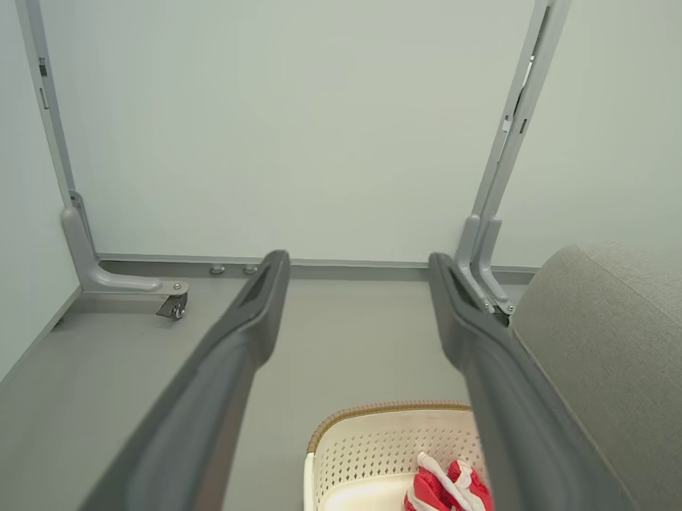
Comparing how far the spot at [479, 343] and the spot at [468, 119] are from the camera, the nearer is the spot at [479, 343].
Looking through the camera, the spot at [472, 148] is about 83.3 cm away.
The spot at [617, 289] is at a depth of 51.8 cm.
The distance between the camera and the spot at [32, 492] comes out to 47.4 cm.
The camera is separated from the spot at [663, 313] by 45.5 cm.
